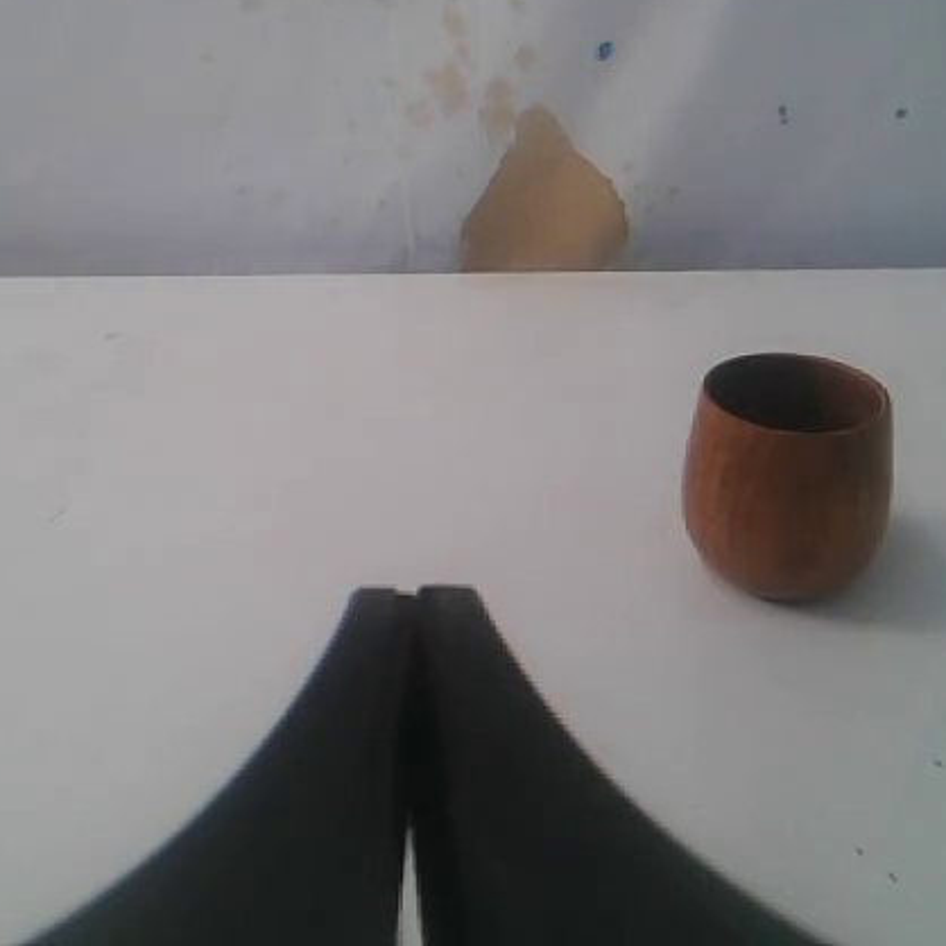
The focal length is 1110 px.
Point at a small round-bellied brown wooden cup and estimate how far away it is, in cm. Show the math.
Pixel: (788, 458)
Edges: (787, 354), (787, 600)
Size in pixels = 600 - 354 = 246 px
Real size: about 9.2 cm
Distance = focal length * real size / size in pixels = 1110 * 9.2 / 246 = 41.5 cm
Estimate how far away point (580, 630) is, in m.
0.409
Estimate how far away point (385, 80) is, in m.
0.658
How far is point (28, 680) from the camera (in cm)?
40.3
